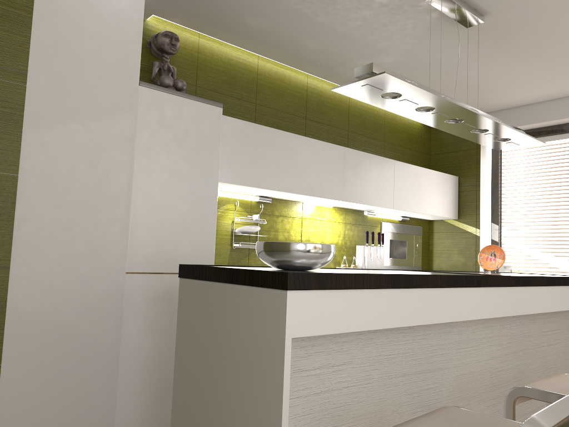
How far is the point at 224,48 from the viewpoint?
357 centimetres

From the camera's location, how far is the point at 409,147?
198 inches

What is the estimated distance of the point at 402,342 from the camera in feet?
7.11

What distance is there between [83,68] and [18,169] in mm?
597

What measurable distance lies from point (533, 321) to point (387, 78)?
1878 mm

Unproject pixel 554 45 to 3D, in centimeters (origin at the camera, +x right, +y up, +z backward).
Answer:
(181, 113, -330)

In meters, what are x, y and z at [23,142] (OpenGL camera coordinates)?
(-1.19, 0.32, -2.25)

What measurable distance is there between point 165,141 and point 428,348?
68.0 inches

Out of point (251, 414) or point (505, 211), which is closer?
point (251, 414)

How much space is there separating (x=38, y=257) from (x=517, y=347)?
8.67 feet

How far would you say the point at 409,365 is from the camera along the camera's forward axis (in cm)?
220

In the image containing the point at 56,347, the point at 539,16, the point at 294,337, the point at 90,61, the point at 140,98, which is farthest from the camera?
the point at 539,16

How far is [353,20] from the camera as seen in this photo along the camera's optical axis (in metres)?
3.07

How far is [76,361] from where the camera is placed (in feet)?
7.74

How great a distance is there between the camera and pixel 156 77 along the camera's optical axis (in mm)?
3208

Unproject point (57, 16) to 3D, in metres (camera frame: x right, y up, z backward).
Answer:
(-1.09, 0.95, -2.37)

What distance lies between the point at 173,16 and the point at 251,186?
3.89 feet

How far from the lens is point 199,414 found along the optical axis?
5.80 feet

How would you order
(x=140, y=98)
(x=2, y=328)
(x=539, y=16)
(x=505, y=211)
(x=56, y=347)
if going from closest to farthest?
(x=2, y=328) → (x=56, y=347) → (x=140, y=98) → (x=539, y=16) → (x=505, y=211)

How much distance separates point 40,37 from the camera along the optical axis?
2310 millimetres

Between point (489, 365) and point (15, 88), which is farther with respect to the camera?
point (489, 365)

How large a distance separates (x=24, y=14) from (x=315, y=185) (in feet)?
6.92

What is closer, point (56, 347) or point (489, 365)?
point (56, 347)
